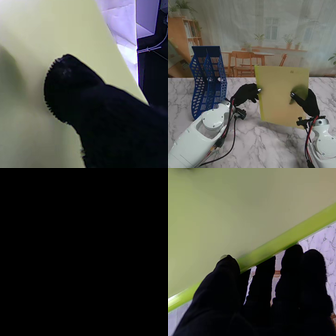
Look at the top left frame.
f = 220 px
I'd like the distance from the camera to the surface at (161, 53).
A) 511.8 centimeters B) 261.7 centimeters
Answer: B
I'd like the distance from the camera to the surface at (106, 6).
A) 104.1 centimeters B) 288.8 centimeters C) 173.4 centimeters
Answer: A
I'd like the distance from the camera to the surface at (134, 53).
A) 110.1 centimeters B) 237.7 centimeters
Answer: A
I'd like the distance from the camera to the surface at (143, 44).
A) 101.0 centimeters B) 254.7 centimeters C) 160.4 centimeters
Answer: B
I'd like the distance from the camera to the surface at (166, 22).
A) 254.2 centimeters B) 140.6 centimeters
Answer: A
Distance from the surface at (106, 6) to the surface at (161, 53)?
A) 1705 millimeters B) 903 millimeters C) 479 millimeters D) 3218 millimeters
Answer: A
